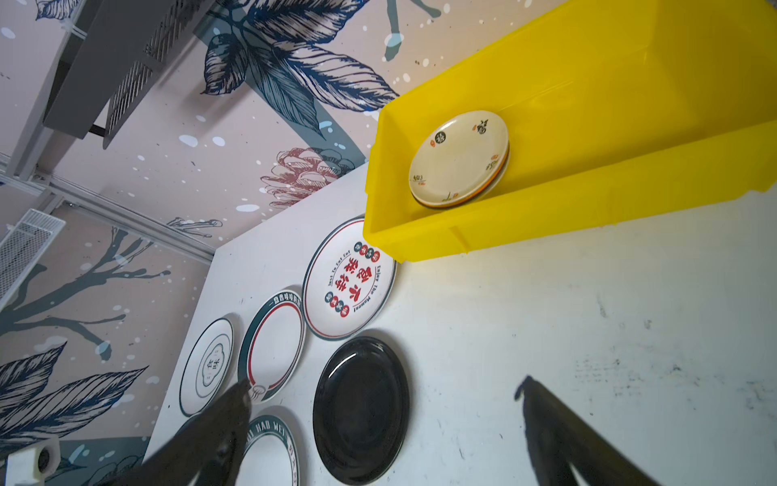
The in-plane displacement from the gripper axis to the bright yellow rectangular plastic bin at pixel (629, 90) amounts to 11.6 inches right and 3.5 inches up.
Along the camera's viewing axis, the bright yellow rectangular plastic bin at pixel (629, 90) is 12.9 inches out.
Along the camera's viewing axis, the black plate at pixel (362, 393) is 14.2 inches out.
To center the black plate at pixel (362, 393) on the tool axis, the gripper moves 1.2 inches left and 9.6 inches down.
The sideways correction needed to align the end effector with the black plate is 1.2 inches left.
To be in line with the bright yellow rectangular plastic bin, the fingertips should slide 11.6 inches right.
